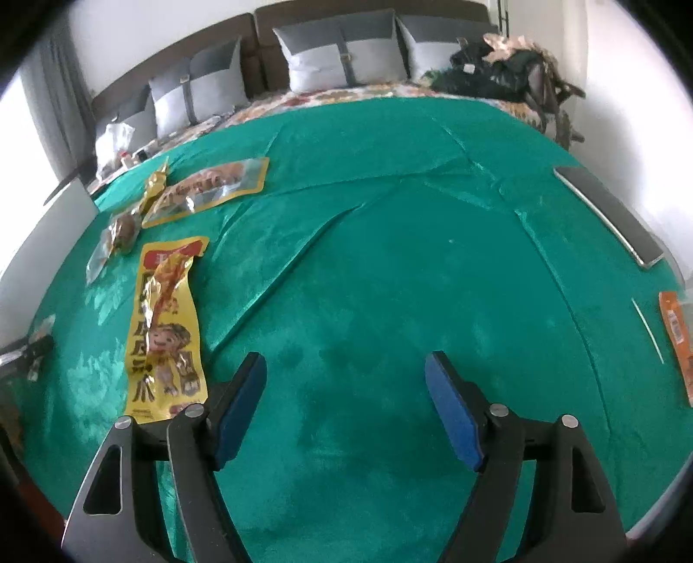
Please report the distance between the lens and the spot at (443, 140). 11.2 inches
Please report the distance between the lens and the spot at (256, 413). 4.6 inches
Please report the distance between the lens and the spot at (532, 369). 4.3 inches
